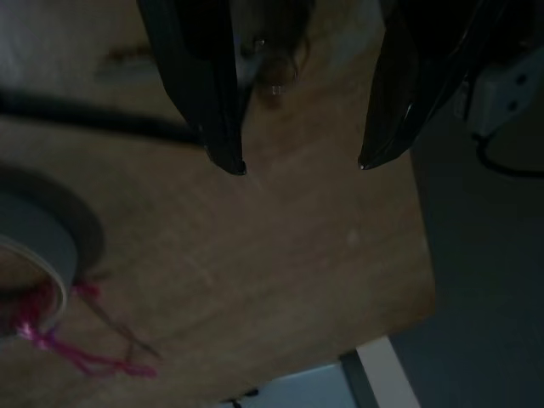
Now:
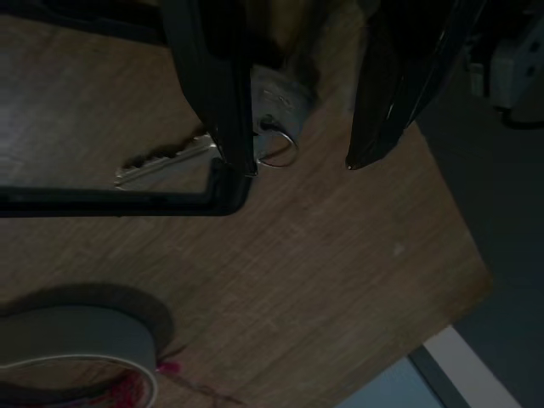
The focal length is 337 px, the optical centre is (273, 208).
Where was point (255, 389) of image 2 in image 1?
[176, 345]
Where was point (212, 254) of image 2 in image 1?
[159, 177]
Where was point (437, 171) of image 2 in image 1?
[409, 164]
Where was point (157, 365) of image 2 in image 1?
[74, 283]
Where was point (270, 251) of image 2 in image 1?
[222, 194]
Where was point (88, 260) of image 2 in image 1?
[22, 138]
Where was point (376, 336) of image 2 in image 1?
[311, 324]
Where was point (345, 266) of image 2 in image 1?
[296, 238]
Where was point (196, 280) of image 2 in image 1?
[137, 202]
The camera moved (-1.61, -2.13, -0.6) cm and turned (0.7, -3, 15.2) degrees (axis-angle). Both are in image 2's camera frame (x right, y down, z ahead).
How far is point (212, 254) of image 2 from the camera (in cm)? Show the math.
In image 1: (159, 177)
Lens distortion: small
Without the rotation = (159, 177) rotated by (-0.7, 3, -15.2) degrees = (175, 210)
Disparity in y = 210 − 254 = -44 px
Pixels from centre = 210 − 208 = 2 px
Depth = (focal length × move down − pixels from centre × move ahead) / disparity = (337 × (-2.13) − 2 × (-0.6)) / (-44) = (-717.81 − (-1.2)) / (-44) = -716.61 / (-44) = 16.3 cm
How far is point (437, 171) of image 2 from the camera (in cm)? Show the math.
In image 1: (409, 164)
Lens distortion: small
Without the rotation = (409, 164) rotated by (-0.7, 3, -15.2) degrees = (413, 130)
Disparity in y = 130 − 171 = -41 px
Pixels from centre = 130 − 208 = -78 px
Depth = (focal length × move down − pixels from centre × move ahead) / disparity = (337 × (-2.13) − (-78) × (-0.6)) / (-41) = (-717.81 − 46.8) / (-41) = -764.61 / (-41) = 18.6 cm
